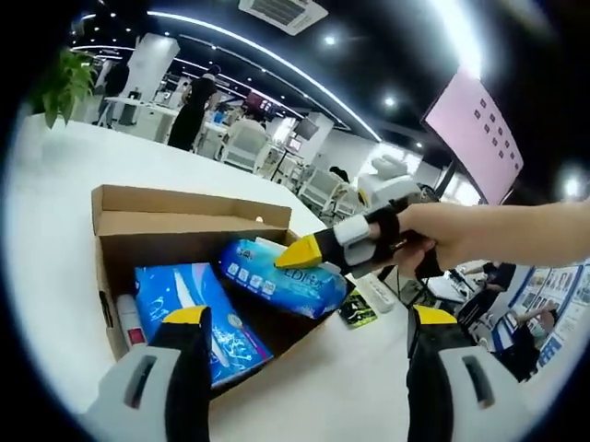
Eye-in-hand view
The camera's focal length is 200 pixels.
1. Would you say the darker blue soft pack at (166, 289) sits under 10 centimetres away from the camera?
no
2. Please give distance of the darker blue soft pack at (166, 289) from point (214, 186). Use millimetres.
486 millimetres or so.
